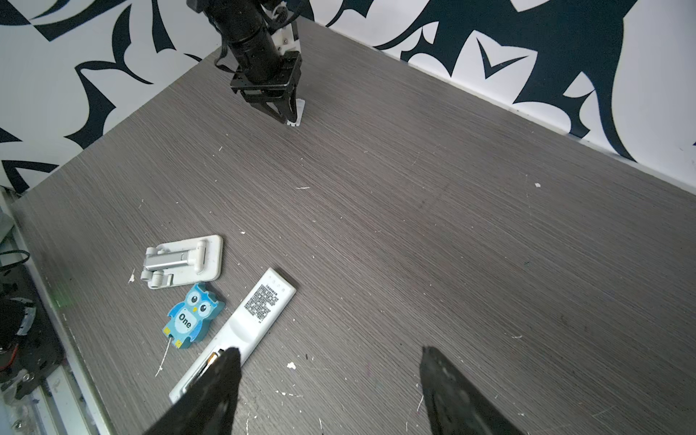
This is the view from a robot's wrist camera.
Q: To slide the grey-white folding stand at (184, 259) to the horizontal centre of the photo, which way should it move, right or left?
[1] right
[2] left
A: 1
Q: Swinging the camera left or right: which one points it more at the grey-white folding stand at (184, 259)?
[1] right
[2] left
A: 2
